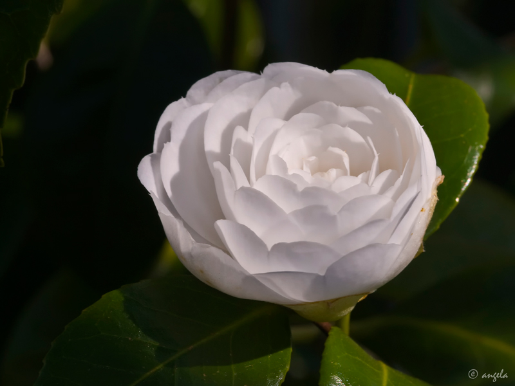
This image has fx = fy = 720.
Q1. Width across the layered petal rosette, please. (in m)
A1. 0.071 m

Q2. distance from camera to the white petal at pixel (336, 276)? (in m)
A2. 0.157 m

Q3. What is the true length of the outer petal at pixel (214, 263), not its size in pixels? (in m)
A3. 0.040 m

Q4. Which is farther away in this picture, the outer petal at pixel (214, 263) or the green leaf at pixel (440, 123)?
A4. The green leaf

